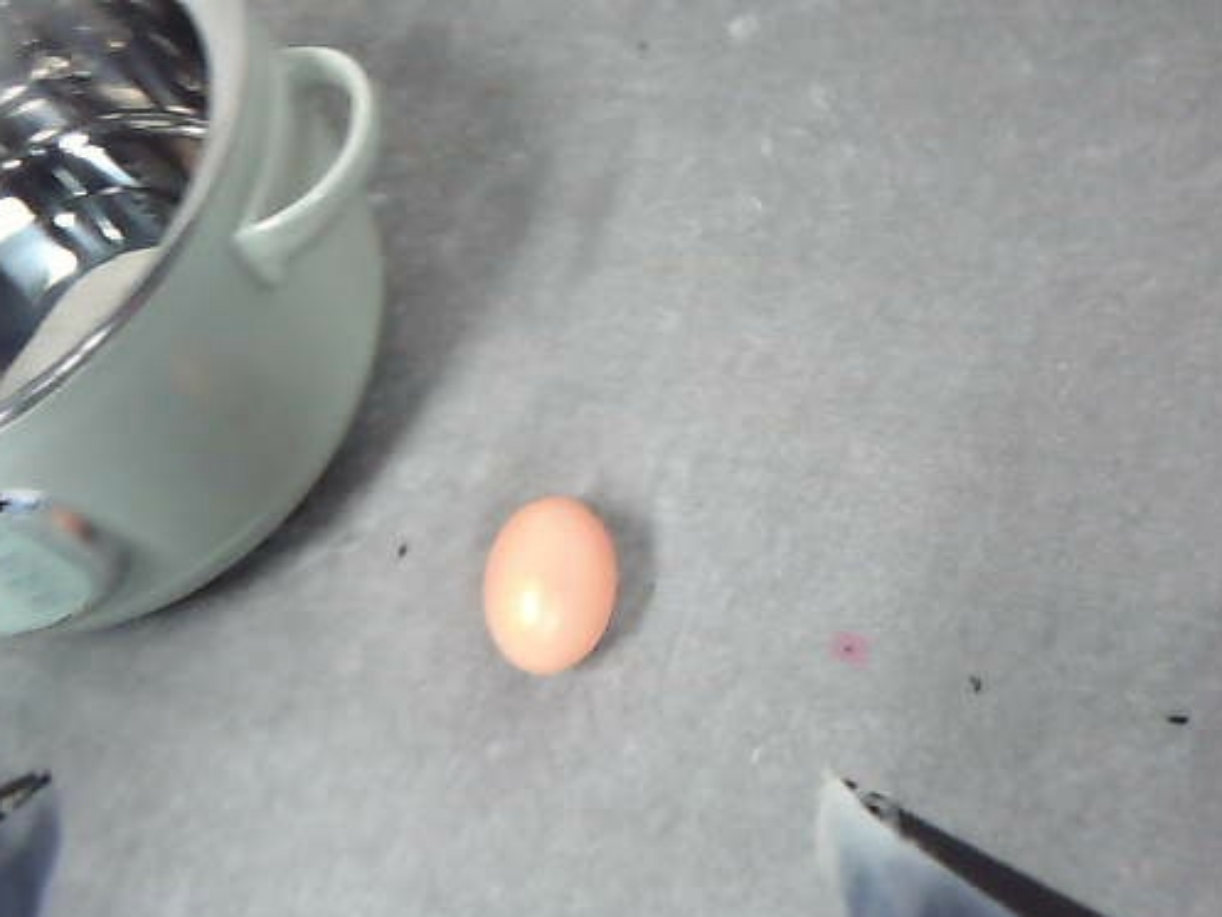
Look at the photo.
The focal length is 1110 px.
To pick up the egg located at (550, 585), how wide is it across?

The egg located at (550, 585): about 43 millimeters.

